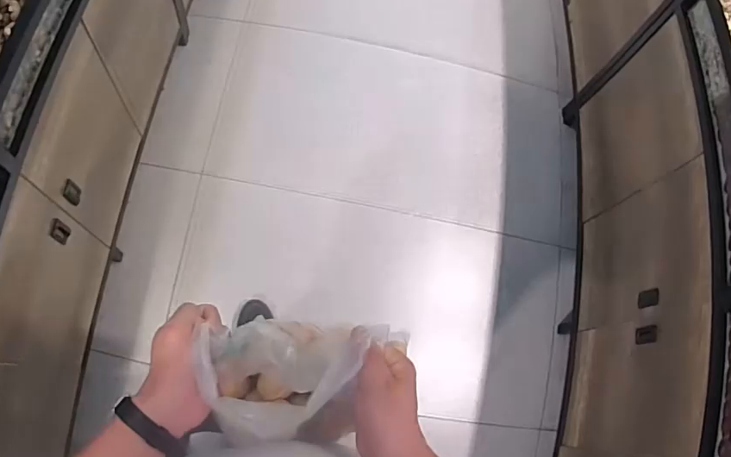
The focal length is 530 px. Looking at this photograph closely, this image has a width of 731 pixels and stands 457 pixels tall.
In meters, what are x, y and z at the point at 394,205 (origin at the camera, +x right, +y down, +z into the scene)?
(0.095, -0.074, 1.714)

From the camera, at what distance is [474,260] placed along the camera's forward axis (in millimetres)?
1694

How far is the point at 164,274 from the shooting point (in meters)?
1.503

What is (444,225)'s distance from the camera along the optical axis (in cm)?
172.4

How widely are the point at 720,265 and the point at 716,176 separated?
206 mm

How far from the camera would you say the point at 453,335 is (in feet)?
5.320

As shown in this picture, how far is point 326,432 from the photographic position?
1.750 feet

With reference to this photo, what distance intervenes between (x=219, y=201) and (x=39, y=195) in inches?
28.62

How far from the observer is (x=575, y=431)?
4.523ft

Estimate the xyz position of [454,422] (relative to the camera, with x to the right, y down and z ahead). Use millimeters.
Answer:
(280, 569, 1490)

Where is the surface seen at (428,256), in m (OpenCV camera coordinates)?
(0.202, 0.086, 1.678)

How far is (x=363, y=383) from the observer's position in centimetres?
45.1

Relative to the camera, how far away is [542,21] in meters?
2.004

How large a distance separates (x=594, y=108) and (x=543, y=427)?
1065 mm

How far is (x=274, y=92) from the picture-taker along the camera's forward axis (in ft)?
5.641

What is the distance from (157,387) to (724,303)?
1094 mm

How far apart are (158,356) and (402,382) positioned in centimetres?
21.7
